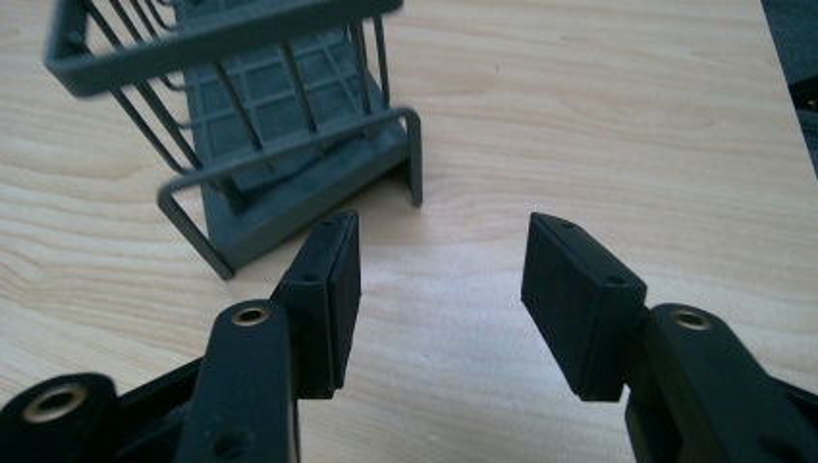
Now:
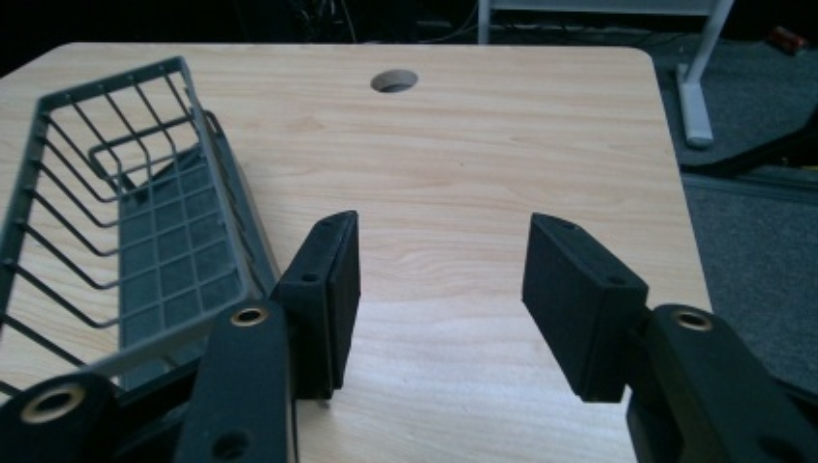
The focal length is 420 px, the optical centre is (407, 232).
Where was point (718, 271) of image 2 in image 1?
hidden
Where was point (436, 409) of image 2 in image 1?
[471, 399]
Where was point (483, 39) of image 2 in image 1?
out of view
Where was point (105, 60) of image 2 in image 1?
out of view
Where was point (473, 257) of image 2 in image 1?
[516, 190]
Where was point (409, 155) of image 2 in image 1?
[428, 53]
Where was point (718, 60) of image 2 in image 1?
out of view
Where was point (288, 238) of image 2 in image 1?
hidden
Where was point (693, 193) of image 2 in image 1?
hidden
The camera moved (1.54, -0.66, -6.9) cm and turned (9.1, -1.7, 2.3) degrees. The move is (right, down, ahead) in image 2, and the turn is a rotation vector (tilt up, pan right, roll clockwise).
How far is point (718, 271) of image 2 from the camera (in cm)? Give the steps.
Match in image 1: hidden, so can't triangulate
Depth by eye ~ 93.8 cm
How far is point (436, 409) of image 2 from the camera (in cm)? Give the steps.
Match in image 1: (471, 399)
Lens distortion: small
With the camera's turn undone = (471, 399) rotated by (-9.1, 1.7, -2.3) degrees = (498, 480)
Parallax in y = 480 - 409 = 71 px
Pixels from centre = 480 - 232 = 248 px
Depth = (focal length * move down - pixels from centre * move ahead) / parallax = (420 * (-0.66) - 248 * (-6.9)) / 71 = (-277.2 - (-1711.2)) / 71 = 1434 / 71 = 20.2 cm
